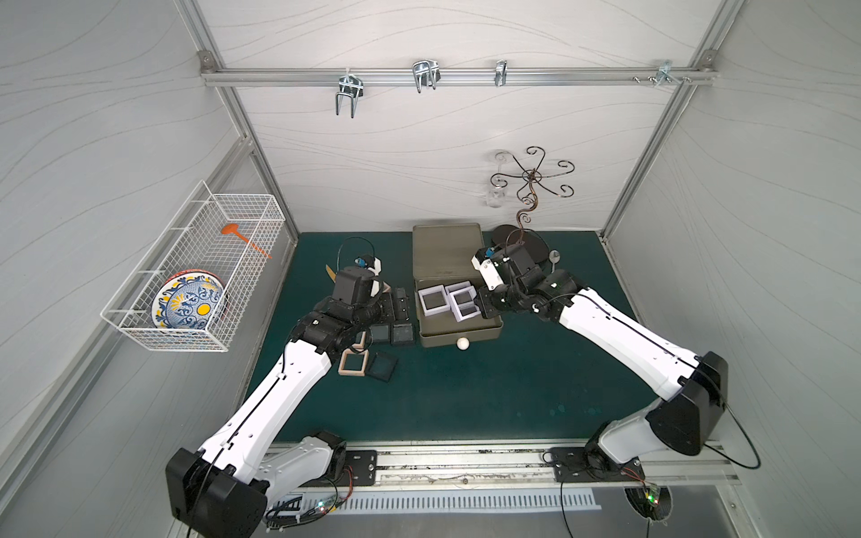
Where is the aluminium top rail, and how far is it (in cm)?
(500, 74), 80.0 cm
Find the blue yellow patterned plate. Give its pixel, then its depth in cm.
(187, 298), 63.4 cm
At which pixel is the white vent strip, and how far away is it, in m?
(292, 503), 0.731 m
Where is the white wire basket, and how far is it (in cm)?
(194, 286), 63.3 cm
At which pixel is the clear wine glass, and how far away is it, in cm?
(499, 158), 97.4 cm
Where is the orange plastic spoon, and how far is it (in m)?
(231, 228), 0.800 m
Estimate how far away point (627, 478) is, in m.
0.733
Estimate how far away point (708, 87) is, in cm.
81.6
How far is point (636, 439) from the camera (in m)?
0.560
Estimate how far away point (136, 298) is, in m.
0.578
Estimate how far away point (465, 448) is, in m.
0.785
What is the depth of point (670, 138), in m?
0.945
